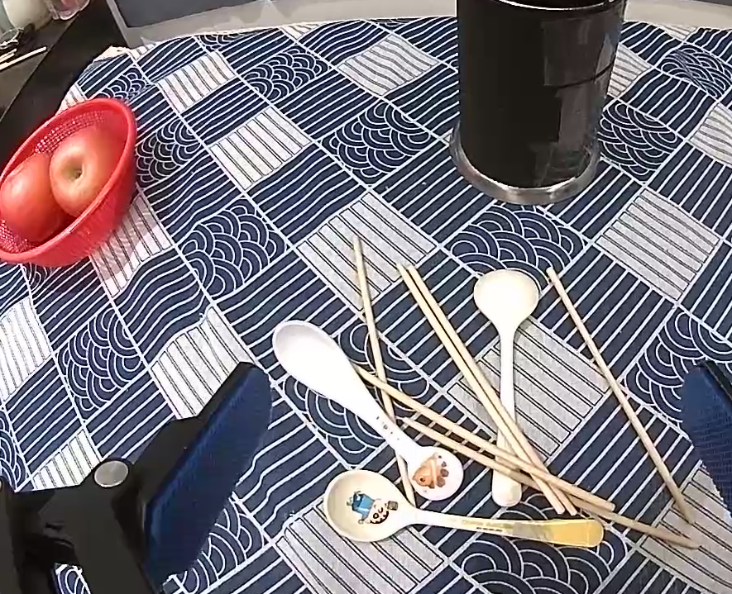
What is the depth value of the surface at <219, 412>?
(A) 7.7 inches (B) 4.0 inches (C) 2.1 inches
(B) 4.0 inches
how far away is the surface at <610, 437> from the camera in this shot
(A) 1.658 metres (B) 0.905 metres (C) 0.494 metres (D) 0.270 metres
(D) 0.270 metres
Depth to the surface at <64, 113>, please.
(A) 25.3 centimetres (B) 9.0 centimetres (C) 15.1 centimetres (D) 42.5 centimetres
(D) 42.5 centimetres
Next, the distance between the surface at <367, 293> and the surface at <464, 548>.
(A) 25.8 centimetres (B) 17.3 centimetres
(B) 17.3 centimetres
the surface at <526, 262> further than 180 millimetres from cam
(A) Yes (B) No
(A) Yes
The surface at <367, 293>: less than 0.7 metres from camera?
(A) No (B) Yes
(B) Yes
